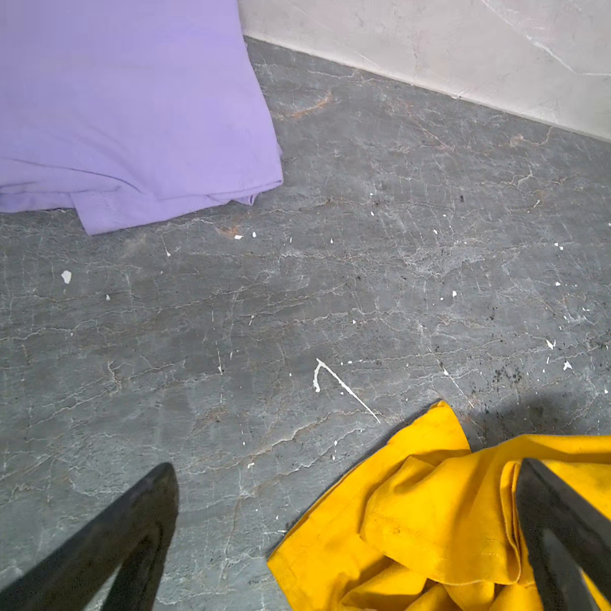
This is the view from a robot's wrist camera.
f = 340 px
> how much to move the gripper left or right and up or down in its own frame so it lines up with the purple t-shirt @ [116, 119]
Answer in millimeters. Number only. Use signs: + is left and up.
[187, 79]
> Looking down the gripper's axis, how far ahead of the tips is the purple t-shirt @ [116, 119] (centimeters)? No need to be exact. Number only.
24
